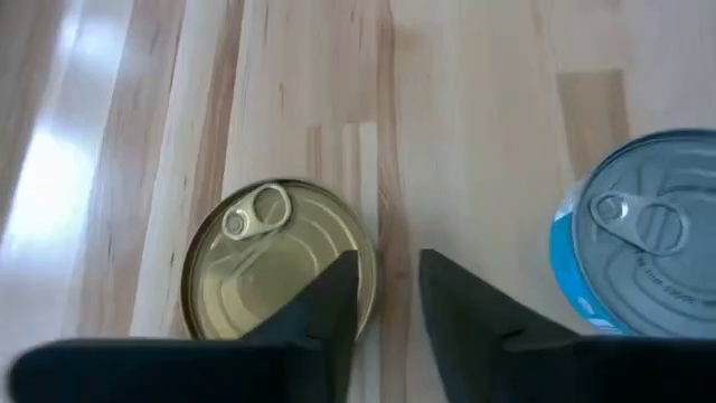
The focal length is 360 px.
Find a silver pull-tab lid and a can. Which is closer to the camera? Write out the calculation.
Silver pull-tab lid: at (618, 207), depth ≈ 13.6 cm
Can: at (282, 227), depth ≈ 18.7 cm
Depths: 13.6 < 18.7
Closer to the camera: silver pull-tab lid
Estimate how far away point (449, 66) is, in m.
0.198
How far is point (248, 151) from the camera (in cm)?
20.6
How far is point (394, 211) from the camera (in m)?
0.182
